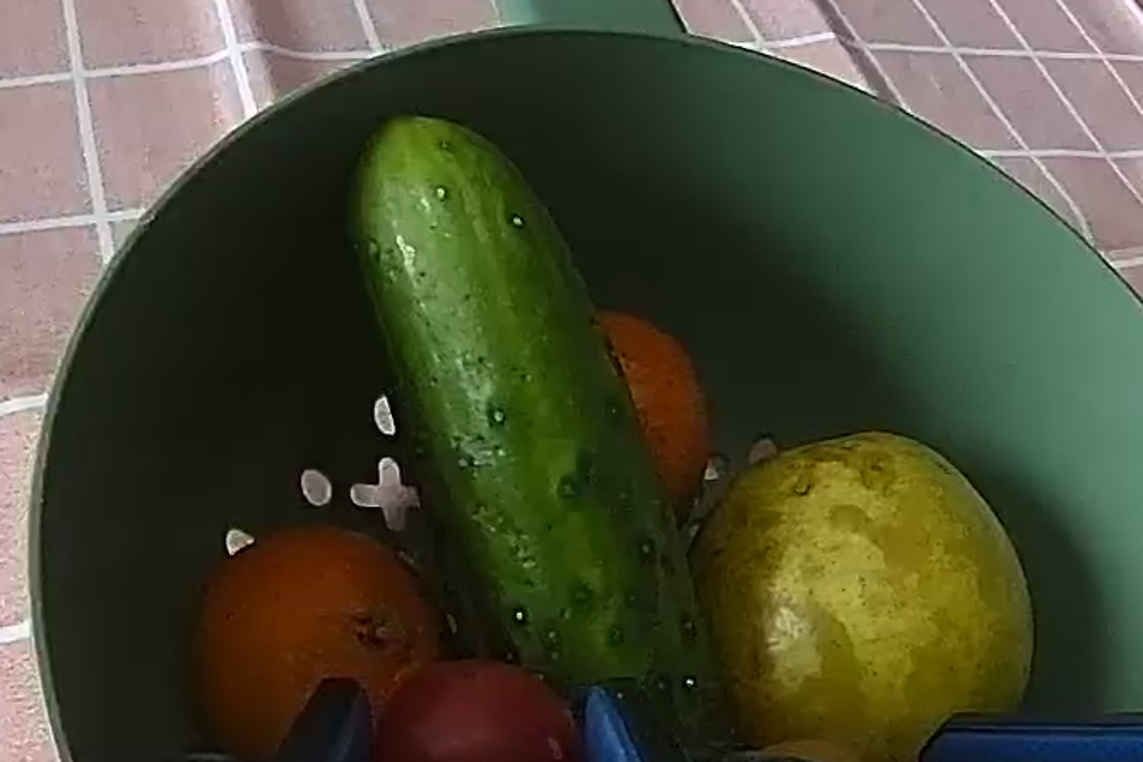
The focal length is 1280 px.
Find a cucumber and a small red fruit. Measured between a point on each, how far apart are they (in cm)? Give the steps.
Cucumber: at (507, 392), depth ≈ 17.9 cm
Small red fruit: at (476, 754), depth ≈ 16.0 cm
Gap in the image plane ≈ 4.7 cm
Depth gap = 17.9 - 16.0 = 1.9 cm
Straight-line distance = sqrt(gap in the image plane^2 + depth gap^2) = sqrt(4.7^2 + 1.9^2) = 5.1 cm
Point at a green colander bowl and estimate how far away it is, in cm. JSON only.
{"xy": [1070, 288], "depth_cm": 21.4}
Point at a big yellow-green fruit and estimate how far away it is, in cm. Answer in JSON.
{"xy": [868, 598], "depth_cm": 18.8}
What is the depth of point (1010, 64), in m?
0.383
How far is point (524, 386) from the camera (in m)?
0.179
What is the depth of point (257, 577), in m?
0.191
